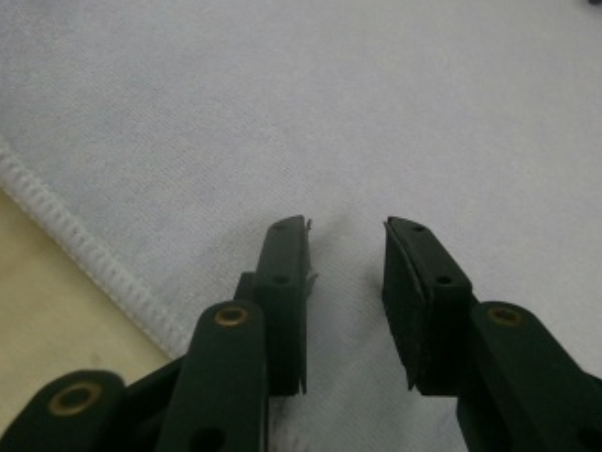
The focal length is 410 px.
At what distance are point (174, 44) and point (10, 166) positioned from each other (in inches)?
2.55

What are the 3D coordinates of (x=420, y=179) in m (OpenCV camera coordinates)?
(0.048, -0.019, 0.164)

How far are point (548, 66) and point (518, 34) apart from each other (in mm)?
24

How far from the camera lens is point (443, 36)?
0.667 feet

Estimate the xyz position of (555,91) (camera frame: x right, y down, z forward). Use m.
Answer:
(0.137, -0.072, 0.216)

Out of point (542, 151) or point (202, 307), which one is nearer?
point (202, 307)

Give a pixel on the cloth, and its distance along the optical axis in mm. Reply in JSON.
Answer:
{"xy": [473, 113], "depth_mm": 189}

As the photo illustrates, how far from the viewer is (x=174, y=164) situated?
0.387 ft

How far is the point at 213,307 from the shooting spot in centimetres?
7.2

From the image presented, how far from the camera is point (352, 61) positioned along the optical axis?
17.8 centimetres

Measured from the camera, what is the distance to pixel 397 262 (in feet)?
0.30

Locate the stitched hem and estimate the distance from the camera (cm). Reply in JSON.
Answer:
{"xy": [29, 189], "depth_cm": 11.1}

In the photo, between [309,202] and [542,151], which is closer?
[309,202]

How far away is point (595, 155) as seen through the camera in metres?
0.21

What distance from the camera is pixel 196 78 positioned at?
0.14 meters

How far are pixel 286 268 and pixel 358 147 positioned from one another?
9.3 centimetres

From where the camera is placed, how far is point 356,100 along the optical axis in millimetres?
170

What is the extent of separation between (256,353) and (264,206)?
0.07m

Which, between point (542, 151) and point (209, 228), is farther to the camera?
point (542, 151)
